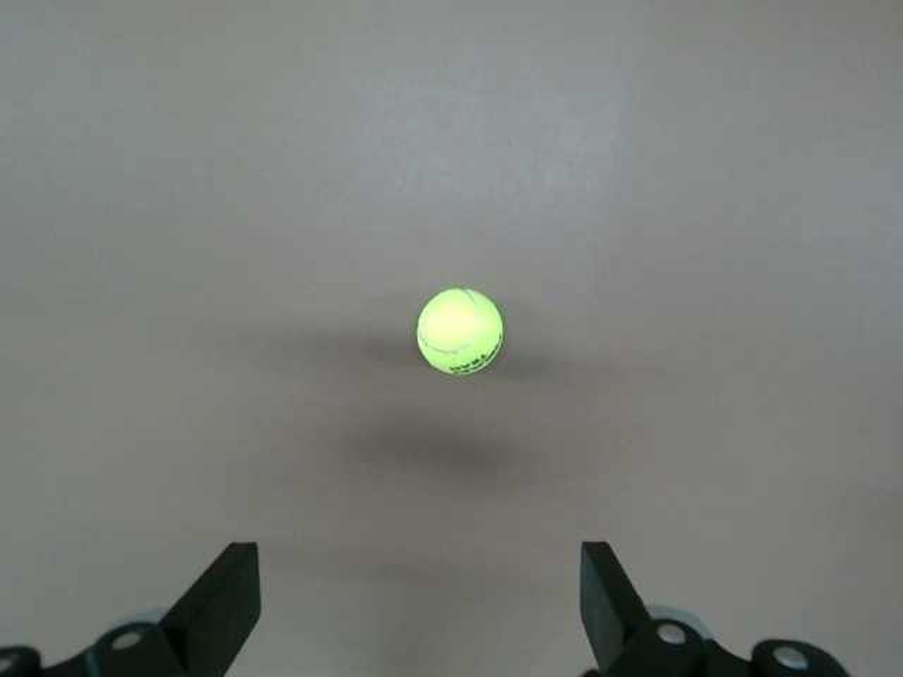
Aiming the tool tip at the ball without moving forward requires 1.2 cm to the right and 4.9 cm up.
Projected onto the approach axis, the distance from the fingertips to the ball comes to 24.3 cm.
